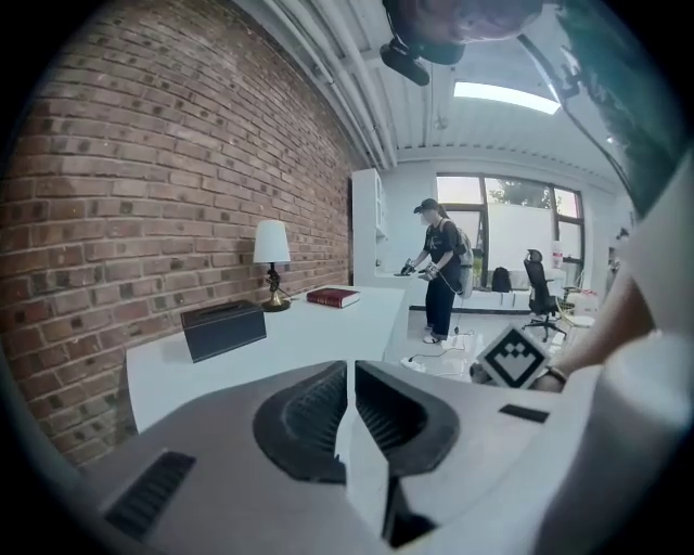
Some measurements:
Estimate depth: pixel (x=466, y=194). 2.44 m
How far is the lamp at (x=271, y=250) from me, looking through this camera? 0.60 m
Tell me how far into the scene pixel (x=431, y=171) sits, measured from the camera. 2.40 m
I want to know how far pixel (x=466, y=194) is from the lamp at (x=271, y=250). 3.39 m
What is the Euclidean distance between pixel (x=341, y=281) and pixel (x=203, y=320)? 1.35 m
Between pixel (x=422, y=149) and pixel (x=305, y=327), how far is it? 3.30 m
